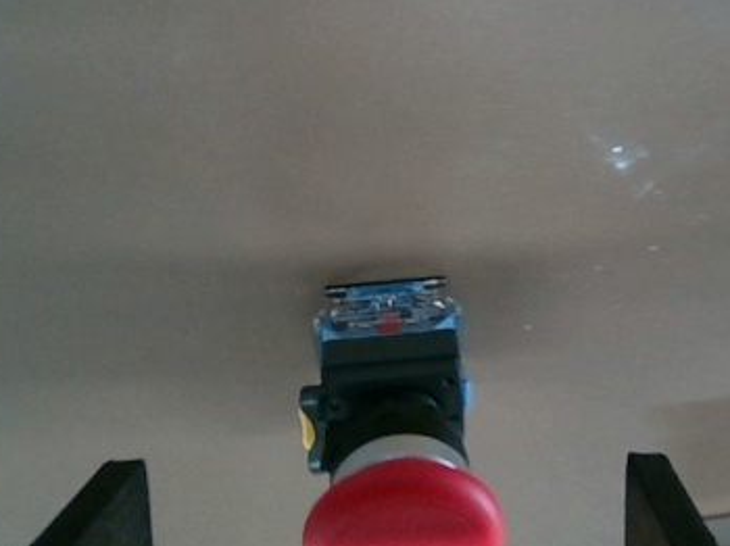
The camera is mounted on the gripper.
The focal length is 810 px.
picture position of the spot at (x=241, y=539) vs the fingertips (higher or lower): lower
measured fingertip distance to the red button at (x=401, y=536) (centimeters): 1.4
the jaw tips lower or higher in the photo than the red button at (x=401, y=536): higher
